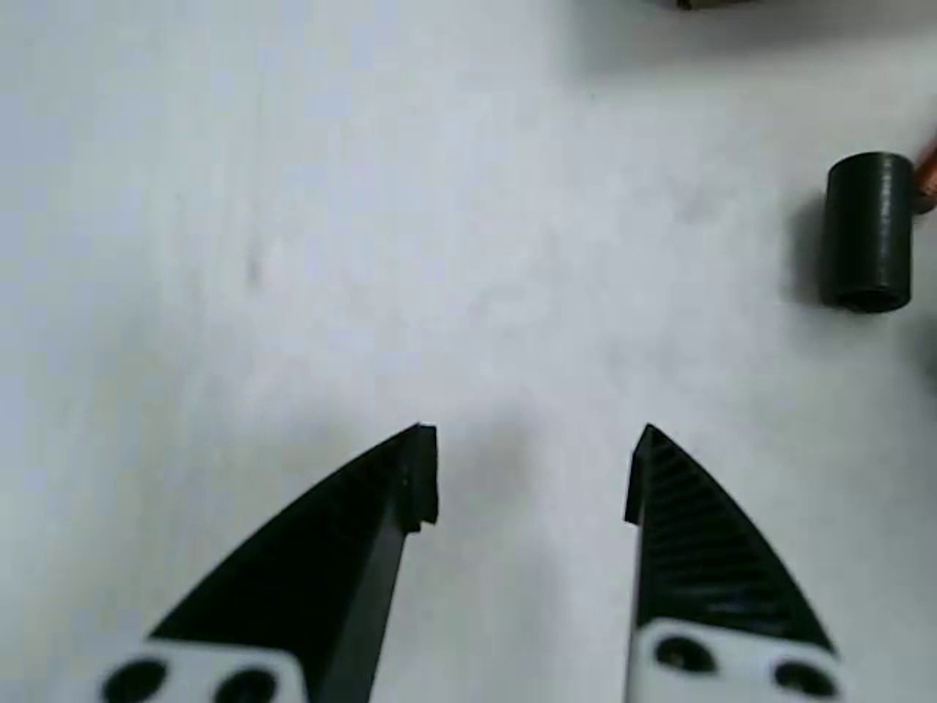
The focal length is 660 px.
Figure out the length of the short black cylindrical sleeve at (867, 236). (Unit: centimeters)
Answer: 3.6 centimeters
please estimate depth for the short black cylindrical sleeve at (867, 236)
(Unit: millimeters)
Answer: 146 millimeters
